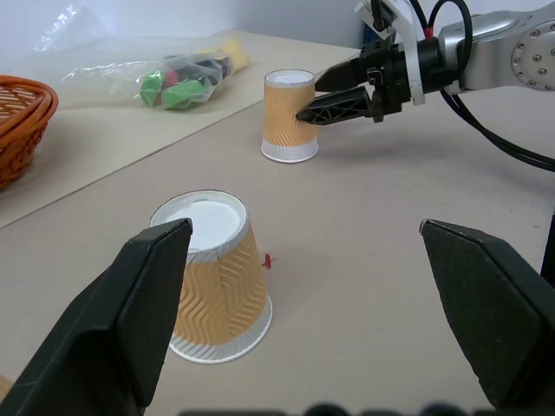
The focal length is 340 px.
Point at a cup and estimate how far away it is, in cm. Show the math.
Location: (224, 312)
Edges: (198, 190), (226, 360)
Apparent span = √((226 − 198)² + (360 − 190)²) = 172 px
Actual span ≈ 10.0 cm
Distance from the camera = focal length × actual span / apparent span = 340 × 10.0 / 172 = 19.8 cm
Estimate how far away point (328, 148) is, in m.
0.40
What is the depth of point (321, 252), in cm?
26.6
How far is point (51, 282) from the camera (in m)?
0.25
